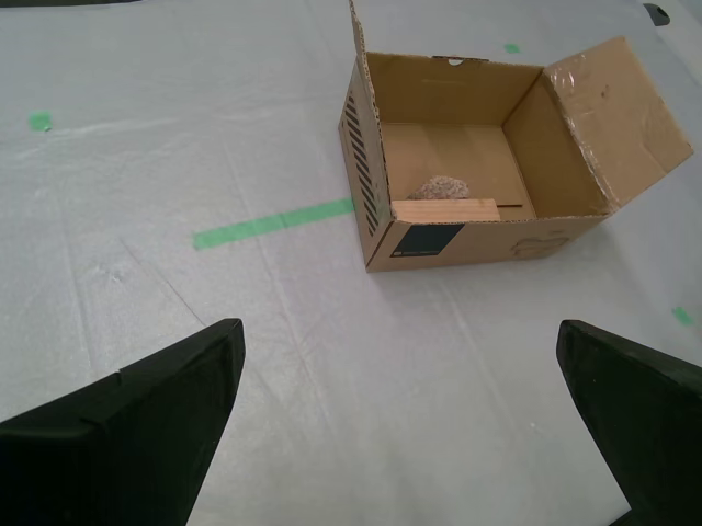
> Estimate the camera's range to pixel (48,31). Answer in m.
About 0.402 m
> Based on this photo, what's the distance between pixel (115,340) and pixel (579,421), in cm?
About 36.7 cm
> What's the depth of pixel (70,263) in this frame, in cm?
About 31.9 cm
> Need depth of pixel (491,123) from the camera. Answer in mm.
About 472 mm
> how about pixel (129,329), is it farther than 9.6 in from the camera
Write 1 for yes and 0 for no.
1
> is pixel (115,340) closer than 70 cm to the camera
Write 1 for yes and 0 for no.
1
